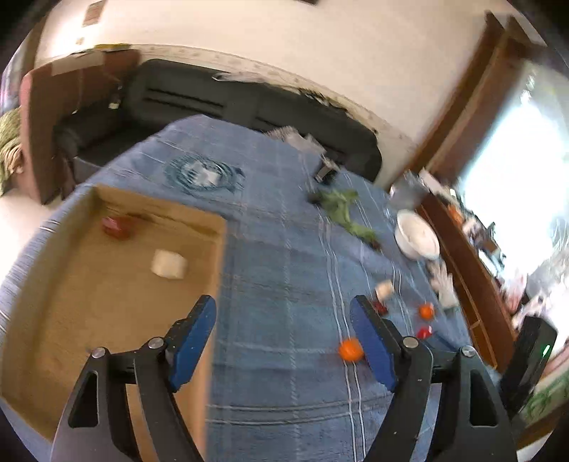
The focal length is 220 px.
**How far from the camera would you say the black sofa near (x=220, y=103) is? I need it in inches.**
42.7 in.

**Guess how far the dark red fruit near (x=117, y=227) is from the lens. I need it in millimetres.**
203 mm.

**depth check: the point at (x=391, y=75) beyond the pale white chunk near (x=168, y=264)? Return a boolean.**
True

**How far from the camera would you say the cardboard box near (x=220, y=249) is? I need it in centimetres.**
23.5 cm.

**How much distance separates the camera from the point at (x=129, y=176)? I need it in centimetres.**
28.4 cm.

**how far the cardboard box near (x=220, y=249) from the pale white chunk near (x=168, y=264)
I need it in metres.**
0.060 m.

